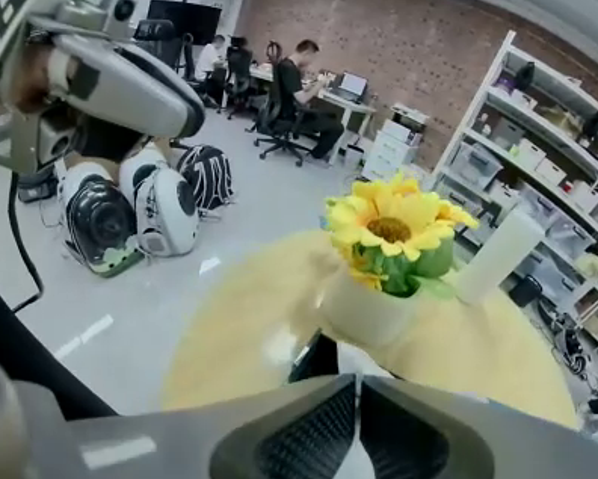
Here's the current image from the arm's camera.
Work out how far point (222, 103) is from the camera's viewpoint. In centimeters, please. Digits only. 381.0
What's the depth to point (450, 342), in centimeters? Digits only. 24.7
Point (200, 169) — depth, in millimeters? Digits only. 1332
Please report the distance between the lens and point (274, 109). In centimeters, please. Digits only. 220.2
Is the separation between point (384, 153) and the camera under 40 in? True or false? False
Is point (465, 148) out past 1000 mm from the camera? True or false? True
